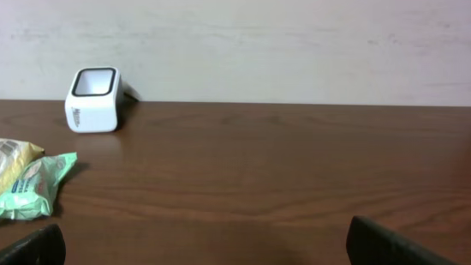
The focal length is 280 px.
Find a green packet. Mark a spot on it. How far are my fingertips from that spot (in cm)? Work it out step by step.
Where the fingertips would meet: at (199, 247), depth ≈ 9.5 cm
Green packet: at (25, 202), depth ≈ 30.4 cm
Ahead = object depth - fingertip depth = 30.4 - 9.5 = 20.9 cm
Right of the fingertips ≈ -19.3 cm
Down from the fingertips ≈ 2.8 cm
Distance = √(ahead² + right² + down²) = √(20.9² + (-19.3)² + 2.8²) = 28.6 cm
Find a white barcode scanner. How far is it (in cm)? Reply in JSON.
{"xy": [95, 95], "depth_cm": 47.9}
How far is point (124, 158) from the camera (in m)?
0.429
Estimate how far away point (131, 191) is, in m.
0.362
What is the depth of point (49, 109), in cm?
59.2
